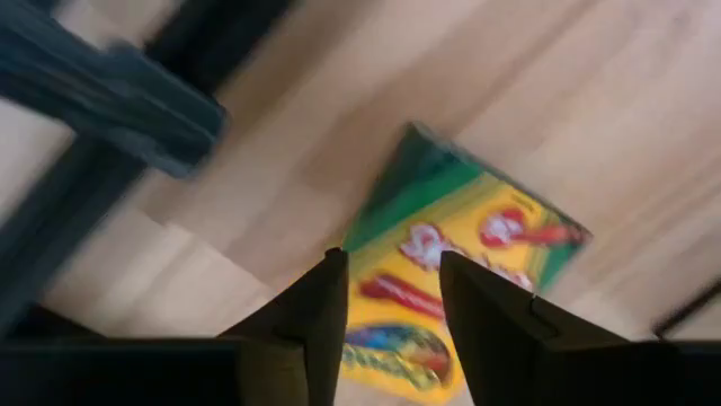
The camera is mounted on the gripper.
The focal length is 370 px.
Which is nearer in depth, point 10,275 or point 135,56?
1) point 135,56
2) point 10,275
1

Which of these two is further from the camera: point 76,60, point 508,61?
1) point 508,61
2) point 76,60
1

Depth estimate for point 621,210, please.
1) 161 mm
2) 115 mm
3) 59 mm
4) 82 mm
1

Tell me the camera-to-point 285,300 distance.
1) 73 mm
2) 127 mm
1

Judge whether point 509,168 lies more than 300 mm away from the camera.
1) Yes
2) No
2

